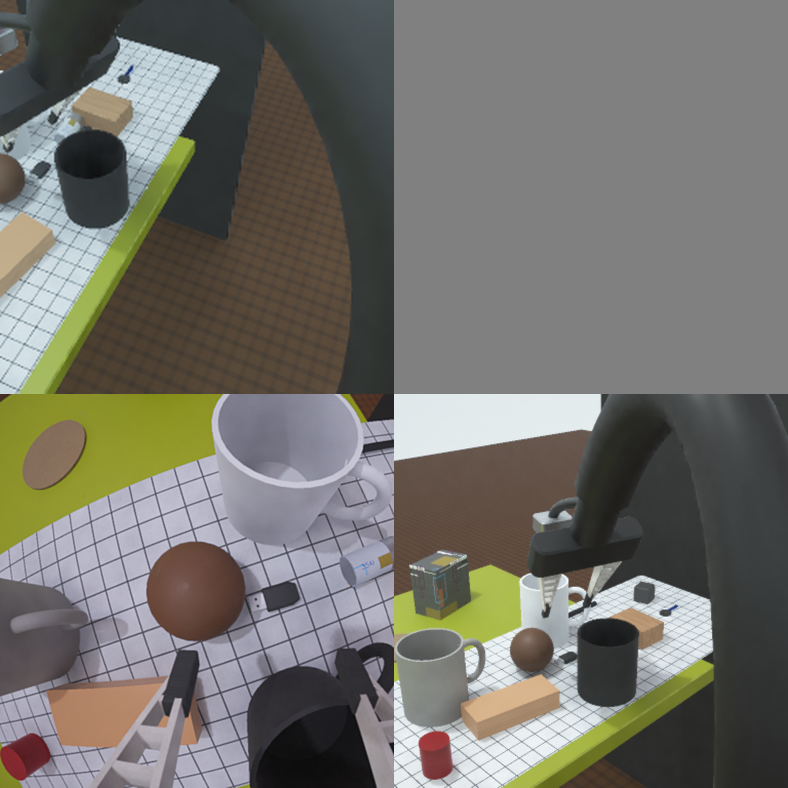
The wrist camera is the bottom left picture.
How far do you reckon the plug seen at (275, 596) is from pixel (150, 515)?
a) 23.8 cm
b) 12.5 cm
b
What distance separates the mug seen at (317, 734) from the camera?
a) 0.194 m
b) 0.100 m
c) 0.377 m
a
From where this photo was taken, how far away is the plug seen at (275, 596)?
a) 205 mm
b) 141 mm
a
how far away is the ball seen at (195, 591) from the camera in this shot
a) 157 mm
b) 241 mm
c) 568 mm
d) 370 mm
a
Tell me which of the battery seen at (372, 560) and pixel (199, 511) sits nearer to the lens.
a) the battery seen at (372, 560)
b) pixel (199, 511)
a
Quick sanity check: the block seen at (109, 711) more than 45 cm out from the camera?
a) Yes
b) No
b
